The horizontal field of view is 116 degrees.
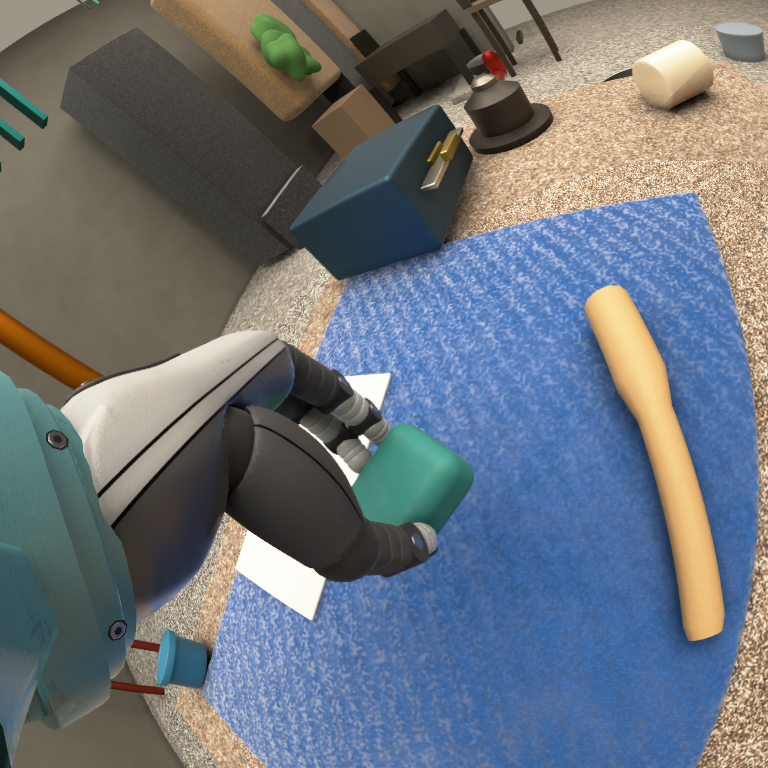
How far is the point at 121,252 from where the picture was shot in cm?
169.5

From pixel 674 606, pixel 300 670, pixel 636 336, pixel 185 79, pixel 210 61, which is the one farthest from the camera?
pixel 210 61

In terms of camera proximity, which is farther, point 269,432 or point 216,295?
point 216,295

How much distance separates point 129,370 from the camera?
74 mm

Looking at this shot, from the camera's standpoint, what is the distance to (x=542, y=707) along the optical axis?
0.486ft

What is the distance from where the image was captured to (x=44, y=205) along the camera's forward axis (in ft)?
4.264

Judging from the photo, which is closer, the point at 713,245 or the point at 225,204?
the point at 713,245

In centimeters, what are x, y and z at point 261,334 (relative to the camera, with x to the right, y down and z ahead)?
(-4.1, -1.7, 12.2)

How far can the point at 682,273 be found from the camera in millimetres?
218

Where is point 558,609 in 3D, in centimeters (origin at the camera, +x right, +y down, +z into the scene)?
(10.2, 13.2, 17.8)

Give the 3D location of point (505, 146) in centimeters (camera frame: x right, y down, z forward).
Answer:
(17.9, -35.0, 46.2)

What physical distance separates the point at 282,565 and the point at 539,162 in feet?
1.839

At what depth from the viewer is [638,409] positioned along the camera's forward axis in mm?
184

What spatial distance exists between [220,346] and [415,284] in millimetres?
340

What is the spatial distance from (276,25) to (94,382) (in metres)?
2.392

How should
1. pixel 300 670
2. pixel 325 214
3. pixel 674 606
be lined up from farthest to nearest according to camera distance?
pixel 325 214
pixel 300 670
pixel 674 606

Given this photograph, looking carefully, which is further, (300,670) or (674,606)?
(300,670)

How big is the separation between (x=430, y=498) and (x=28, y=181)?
2.506 m

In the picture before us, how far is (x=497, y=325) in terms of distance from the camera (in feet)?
1.027

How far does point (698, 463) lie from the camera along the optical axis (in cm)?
16.4

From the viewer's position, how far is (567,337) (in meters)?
0.264

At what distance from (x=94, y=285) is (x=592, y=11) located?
13.743ft

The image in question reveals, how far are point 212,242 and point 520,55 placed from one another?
2.515m
